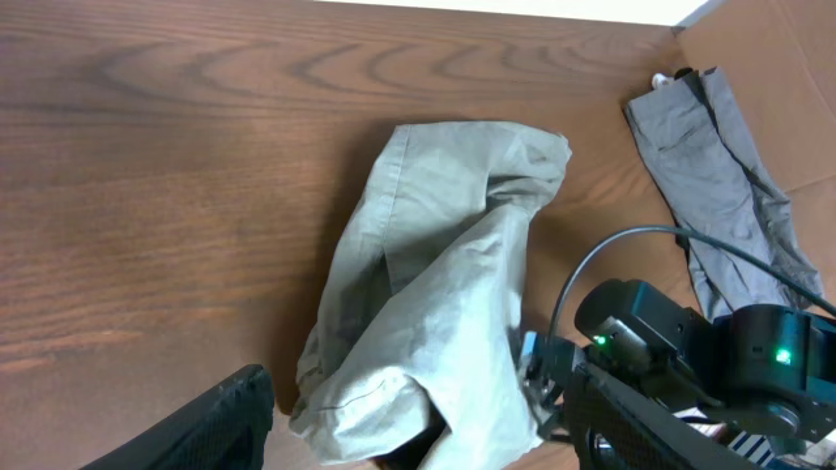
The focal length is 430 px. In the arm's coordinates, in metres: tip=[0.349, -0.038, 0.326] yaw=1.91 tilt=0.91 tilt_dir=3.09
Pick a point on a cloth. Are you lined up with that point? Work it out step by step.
Cloth: at (408, 359)
Going straight down, the gripper lands at: (253, 390)
Offset right in the picture ≈ 0.091 m
Offset up in the picture ≈ 0.023 m
Picture right, in the arm's axes = (cos(yaw), sin(yaw)) = (cos(1.91), sin(1.91)) = (-0.333, 0.943)
Picture up, in the arm's axes = (-sin(yaw), cos(yaw)) = (-0.943, -0.333)
Move = offset right * picture right + offset up * picture up = 0.091 * (-0.333, 0.943) + 0.023 * (-0.943, -0.333) = (-0.052, 0.078) m
Target = tip + move = (0.349, -0.038) + (-0.052, 0.078) = (0.297, 0.040) m
Distance to move = sqrt((-0.052)^2 + 0.078^2) = 0.094 m
Lined up (within 0.02 m)? 0.094 >= 0.02, so no
